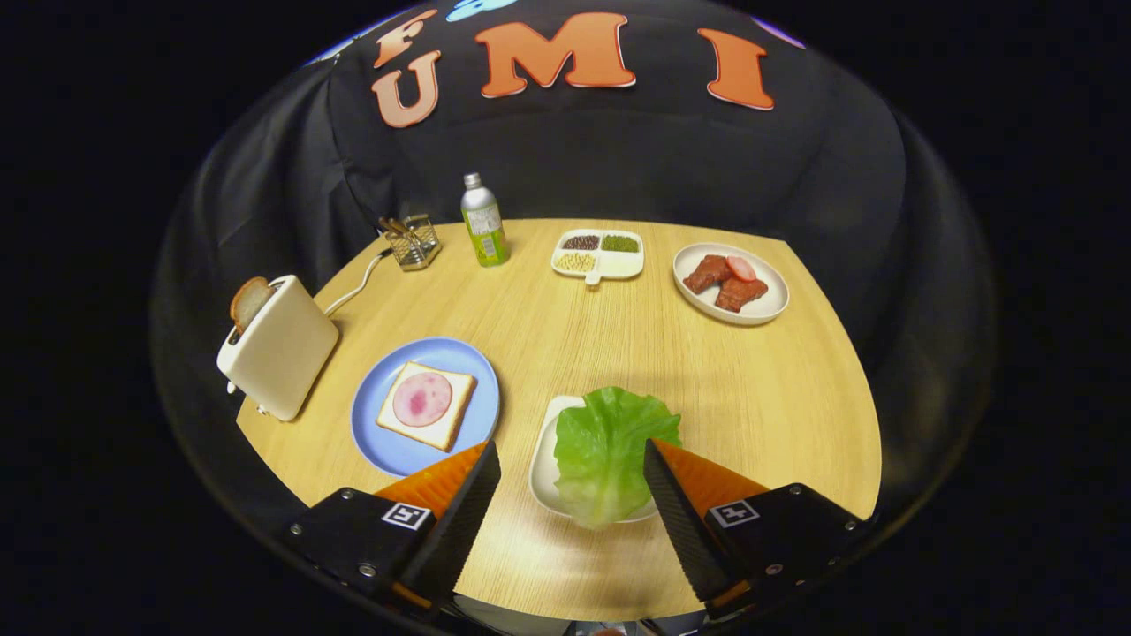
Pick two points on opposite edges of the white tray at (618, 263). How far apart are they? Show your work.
Physical span ≈ 16.5 cm
Edges: (551, 255), (643, 258)
Apparent span = sqrt((643 - 551)^2 + (258 - 255)^2) = 92 px
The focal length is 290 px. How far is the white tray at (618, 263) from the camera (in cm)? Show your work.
Distance = focal length * physical span / apparent span = 290 * 16.5 / 92 = 52.0 cm
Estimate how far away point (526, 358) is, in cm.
37.1
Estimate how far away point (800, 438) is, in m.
0.24
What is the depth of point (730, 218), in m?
0.60
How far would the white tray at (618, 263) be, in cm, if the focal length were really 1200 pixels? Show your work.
Distance = focal length * physical span / apparent span = 1200 * 16.5 / 92 = 215.2 cm
